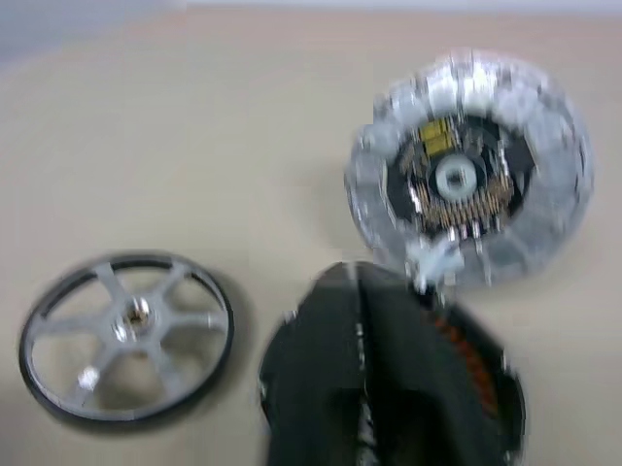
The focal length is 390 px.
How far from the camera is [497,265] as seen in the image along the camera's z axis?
0.15 metres

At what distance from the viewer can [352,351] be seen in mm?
62

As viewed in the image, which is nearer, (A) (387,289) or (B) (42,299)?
(A) (387,289)

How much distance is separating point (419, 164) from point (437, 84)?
0.105 feet

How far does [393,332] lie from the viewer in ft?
0.21

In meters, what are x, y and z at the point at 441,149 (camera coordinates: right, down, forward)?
(0.056, -0.034, 0.156)

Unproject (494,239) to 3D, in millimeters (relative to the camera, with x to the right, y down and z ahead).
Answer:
(75, 2, 151)

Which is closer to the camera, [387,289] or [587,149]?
[387,289]

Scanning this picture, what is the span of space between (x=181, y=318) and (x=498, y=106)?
15.3 centimetres

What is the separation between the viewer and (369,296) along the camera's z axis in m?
0.07

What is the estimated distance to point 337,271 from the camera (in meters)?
0.09

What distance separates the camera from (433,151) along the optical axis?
158mm

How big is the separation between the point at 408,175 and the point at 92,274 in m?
0.15

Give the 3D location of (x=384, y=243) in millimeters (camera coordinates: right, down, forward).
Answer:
(35, 4, 168)

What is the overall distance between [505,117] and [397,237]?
0.204 feet

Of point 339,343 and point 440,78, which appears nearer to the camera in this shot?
point 339,343

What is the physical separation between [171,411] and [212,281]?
6.1 cm

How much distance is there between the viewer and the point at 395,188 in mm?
166

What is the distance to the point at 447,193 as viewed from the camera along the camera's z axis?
0.16m

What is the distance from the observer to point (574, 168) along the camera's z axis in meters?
0.14

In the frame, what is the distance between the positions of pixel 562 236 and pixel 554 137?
0.04m
